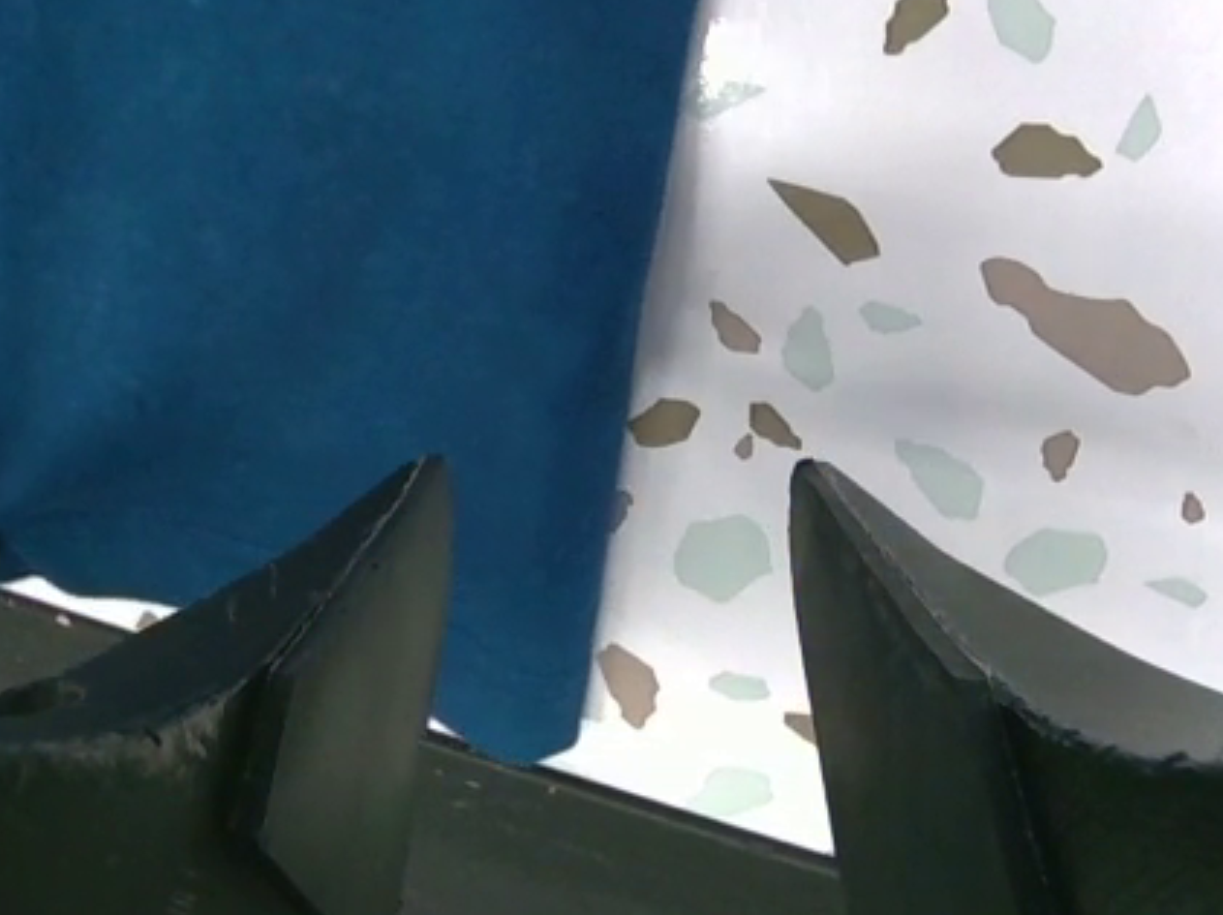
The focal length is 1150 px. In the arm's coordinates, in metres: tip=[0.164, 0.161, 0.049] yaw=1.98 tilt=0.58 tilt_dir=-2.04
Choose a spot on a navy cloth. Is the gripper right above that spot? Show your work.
Navy cloth: pixel (193, 13)
Spot straight below the gripper: (719, 358)
Gap right in the image ≈ -0.087 m
Gap up in the image ≈ 0.050 m
Image right, in the arm's axes = (cos(yaw), sin(yaw)) = (cos(1.98), sin(1.98)) = (-0.398, 0.917)
Image up, in the arm's axes = (-sin(yaw), cos(yaw)) = (-0.917, -0.398)
Move = gap right × image right + gap up × image up = -0.087 × (-0.398, 0.917) + 0.050 × (-0.917, -0.398) = (-0.011, -0.100) m
Target = tip + move = (0.164, 0.161) + (-0.011, -0.100) = (0.153, 0.061) m
Distance to move = √((-0.011)² + (-0.100)²) = 0.101 m
Lined up (within 0.02 m)? 0.101 ≥ 0.02, so no
